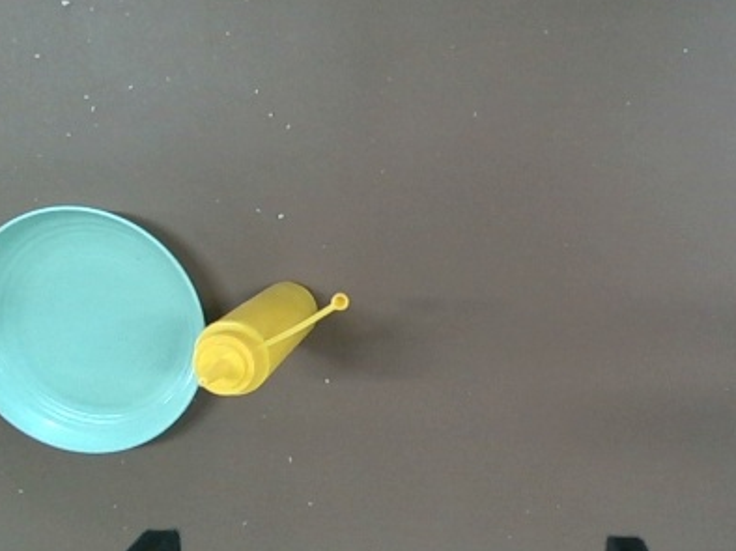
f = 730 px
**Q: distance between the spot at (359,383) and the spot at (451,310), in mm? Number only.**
96

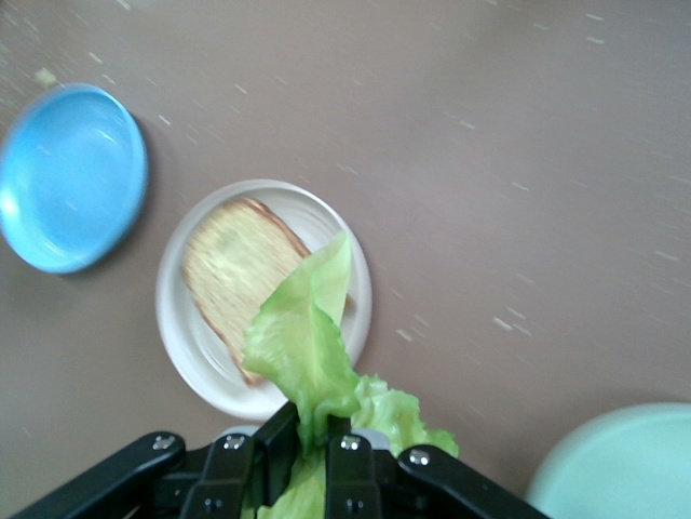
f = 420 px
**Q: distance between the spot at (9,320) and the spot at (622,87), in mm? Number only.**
650

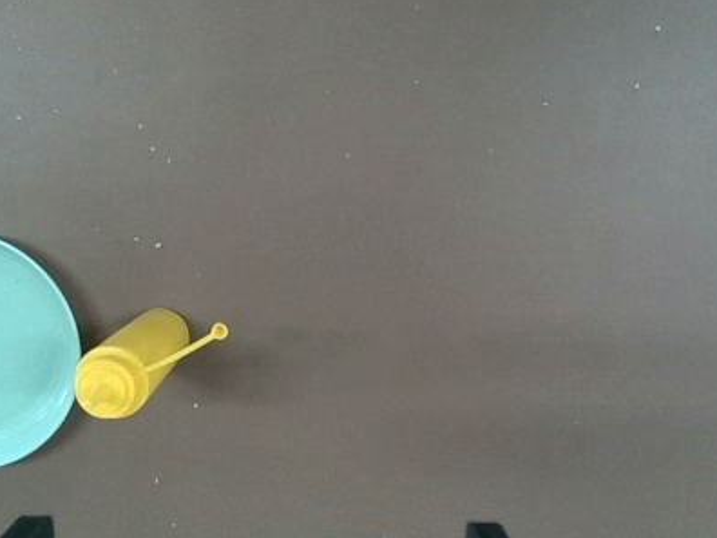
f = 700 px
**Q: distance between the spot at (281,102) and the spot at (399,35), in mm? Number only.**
105

